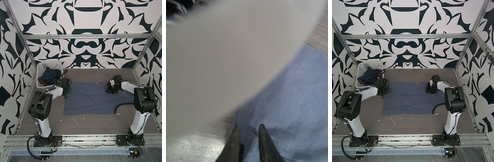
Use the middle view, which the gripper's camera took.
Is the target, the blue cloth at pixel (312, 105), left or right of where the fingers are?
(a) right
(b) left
(a)
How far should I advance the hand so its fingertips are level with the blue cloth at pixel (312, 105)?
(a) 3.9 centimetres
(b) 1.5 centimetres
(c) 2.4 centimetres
(a)
